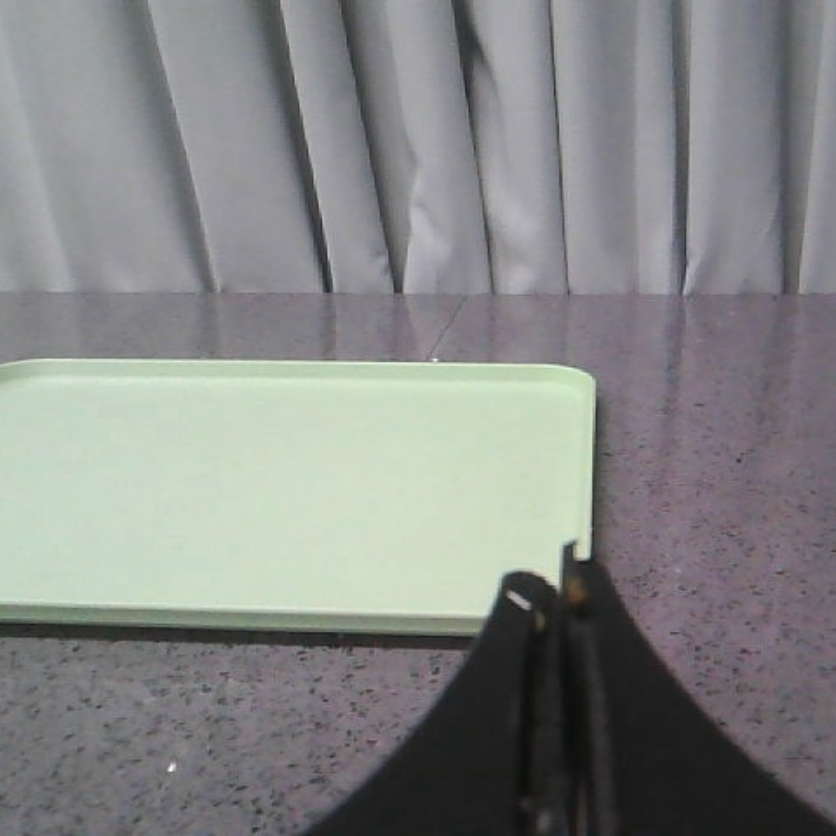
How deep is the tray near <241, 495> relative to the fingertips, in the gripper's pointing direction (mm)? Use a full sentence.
Moving straight along its axis, the tool tip reaches the level of the tray near <241, 495> after 243mm.
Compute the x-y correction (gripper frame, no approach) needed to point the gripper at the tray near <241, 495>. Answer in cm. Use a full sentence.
The in-plane displacement from the gripper axis to the tray near <241, 495> amounts to 13.7cm left and 10.4cm down.
